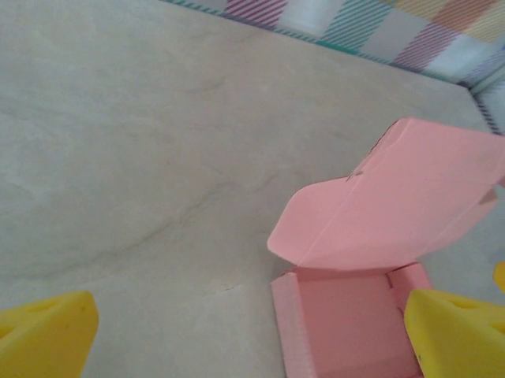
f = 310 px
Prompt: If the lid slid sideways at a constant speed, which way, left or right, would get it out of the photo later?
Response: left

Prompt: If you push the lid sideways from its left side, as seen from the camera, does it move toward the gripper or away from the gripper?
Response: away from the gripper

